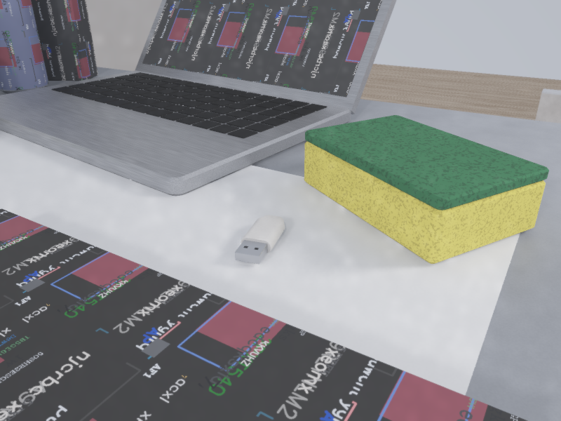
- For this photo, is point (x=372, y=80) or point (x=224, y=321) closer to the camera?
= point (x=224, y=321)
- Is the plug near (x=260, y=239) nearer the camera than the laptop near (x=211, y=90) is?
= yes
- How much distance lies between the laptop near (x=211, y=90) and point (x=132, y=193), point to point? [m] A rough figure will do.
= 0.22
